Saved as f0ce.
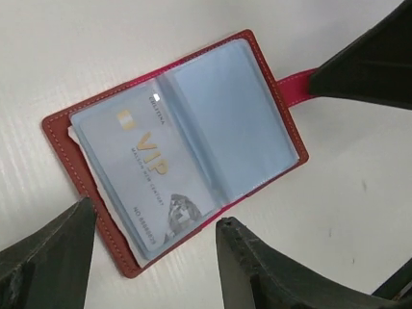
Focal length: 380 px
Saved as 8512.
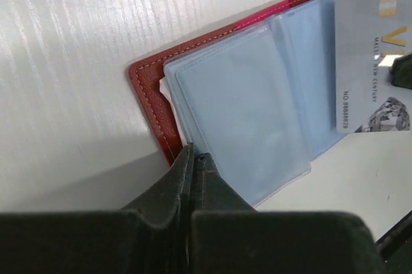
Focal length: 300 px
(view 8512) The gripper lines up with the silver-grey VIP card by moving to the right.
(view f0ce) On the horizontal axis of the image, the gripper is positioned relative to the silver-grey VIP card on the right.
